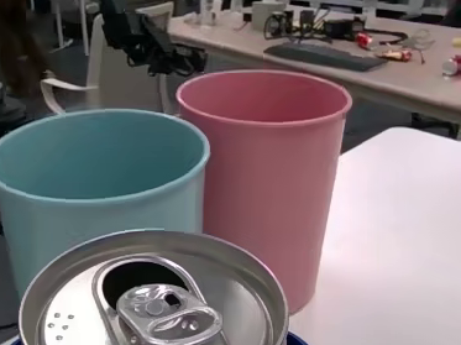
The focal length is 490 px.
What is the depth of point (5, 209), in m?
0.318
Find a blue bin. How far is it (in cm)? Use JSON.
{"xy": [52, 187], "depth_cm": 43.0}
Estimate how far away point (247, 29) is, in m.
2.343
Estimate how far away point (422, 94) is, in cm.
142.0
